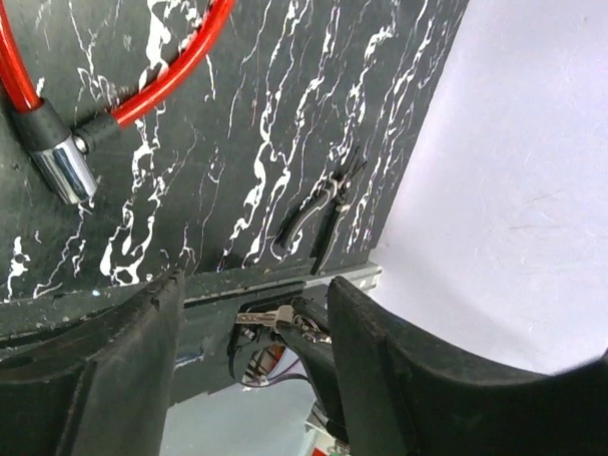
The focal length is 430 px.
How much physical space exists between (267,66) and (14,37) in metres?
0.204

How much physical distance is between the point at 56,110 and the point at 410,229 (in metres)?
0.619

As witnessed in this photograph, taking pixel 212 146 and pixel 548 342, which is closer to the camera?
pixel 212 146

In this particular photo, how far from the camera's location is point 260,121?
0.387m

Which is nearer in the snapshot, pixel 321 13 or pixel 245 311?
pixel 321 13

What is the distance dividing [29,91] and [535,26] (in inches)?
27.31

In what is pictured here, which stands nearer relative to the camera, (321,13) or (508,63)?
(321,13)

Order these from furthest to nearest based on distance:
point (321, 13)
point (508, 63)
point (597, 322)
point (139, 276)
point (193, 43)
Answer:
point (508, 63) → point (597, 322) → point (321, 13) → point (139, 276) → point (193, 43)

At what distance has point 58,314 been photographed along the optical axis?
29.1 centimetres

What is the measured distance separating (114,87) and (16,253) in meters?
0.119

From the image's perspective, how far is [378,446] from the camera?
0.292 feet

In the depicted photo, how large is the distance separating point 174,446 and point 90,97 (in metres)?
0.399

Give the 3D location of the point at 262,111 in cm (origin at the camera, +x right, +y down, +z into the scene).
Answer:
(-3.7, -10.4, 38.6)

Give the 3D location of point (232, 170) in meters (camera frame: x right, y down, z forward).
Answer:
(-0.064, -0.051, 0.382)

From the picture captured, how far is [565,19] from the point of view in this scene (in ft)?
2.112

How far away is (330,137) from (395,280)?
14.39 inches

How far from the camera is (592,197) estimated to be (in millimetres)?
631

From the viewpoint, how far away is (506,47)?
0.681 metres

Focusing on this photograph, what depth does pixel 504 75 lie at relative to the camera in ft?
2.239

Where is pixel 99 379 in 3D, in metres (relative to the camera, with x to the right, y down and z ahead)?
(-0.035, 0.026, 0.071)

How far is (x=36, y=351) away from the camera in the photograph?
0.253ft

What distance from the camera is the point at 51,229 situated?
0.853ft

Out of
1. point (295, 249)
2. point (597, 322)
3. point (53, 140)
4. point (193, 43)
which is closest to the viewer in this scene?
point (53, 140)
